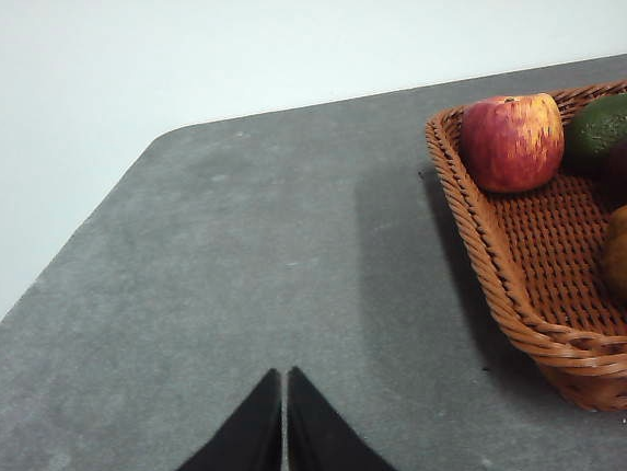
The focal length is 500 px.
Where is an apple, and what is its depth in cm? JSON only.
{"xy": [511, 141], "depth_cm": 34.2}
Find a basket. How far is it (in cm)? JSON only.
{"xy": [533, 243], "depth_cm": 32.5}
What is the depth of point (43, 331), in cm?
36.8
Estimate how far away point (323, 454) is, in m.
0.083
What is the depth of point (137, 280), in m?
0.401
